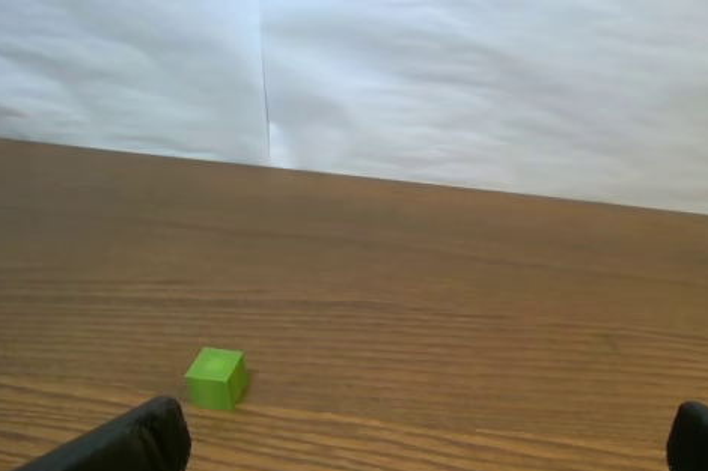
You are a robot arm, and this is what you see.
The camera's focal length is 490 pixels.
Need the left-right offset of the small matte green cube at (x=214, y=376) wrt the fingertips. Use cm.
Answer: 13.7 left
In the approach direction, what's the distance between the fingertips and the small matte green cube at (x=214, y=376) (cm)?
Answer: 13.5
